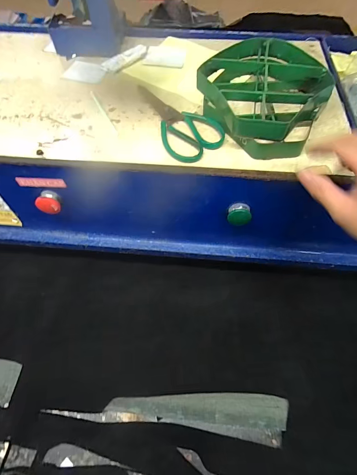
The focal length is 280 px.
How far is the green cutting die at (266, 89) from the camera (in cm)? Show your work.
Endpoints: (196, 86), (334, 86)
True size ≈ 23.7 cm
Size in pixels = 334 - 196 = 138 px
Depth = focal length × true size / size in pixels = 280 × 23.7 / 138 = 48.1 cm
